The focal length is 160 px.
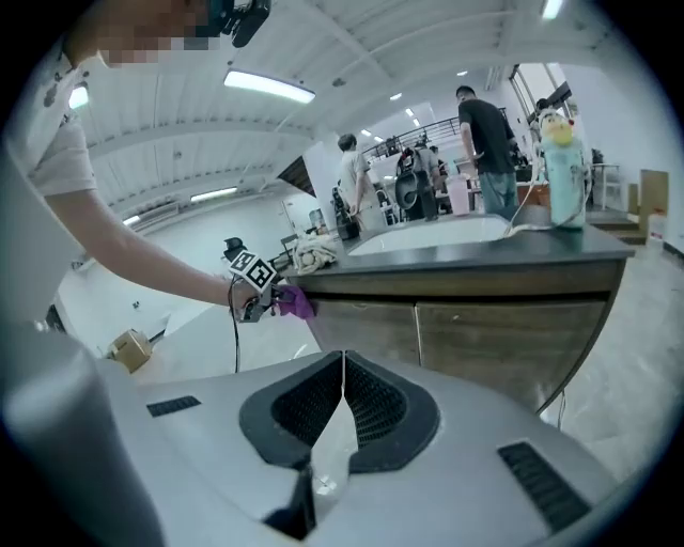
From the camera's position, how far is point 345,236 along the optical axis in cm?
70.9

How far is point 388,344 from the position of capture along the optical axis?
1.250ft

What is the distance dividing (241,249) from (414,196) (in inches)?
95.16

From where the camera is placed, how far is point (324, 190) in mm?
3485

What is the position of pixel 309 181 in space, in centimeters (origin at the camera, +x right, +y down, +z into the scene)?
(-102.8, -278.2, 450.6)

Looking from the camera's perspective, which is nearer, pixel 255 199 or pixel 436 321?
pixel 436 321

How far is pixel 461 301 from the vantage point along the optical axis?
242mm

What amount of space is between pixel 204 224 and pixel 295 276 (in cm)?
503.8

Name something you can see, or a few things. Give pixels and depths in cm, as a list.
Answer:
- cloth (296,302): 46.2 cm

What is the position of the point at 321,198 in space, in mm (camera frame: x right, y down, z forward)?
(-520, -1756, 3621)

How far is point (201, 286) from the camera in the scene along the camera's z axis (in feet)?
0.929

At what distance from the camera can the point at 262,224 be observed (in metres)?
4.862

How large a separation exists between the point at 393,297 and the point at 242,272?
32.3cm

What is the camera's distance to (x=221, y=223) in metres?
3.957

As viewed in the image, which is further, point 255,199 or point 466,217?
point 255,199

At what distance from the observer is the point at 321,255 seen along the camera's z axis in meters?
0.380

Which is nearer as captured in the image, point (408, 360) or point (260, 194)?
point (408, 360)

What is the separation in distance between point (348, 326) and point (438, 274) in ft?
0.926
